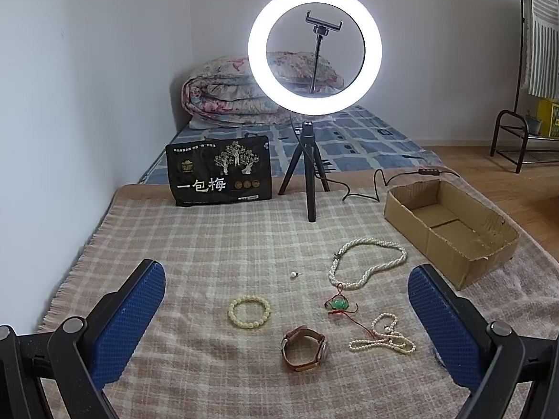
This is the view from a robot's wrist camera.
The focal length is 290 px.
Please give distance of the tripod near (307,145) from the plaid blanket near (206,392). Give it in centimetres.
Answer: 48.9 cm
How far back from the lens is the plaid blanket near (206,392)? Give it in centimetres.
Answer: 26.6 cm
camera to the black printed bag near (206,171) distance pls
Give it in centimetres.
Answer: 63.9 cm
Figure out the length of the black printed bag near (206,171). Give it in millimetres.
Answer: 232 mm
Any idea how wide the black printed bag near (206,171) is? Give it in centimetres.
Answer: 14.3 cm
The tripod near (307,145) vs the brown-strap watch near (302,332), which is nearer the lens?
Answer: The brown-strap watch
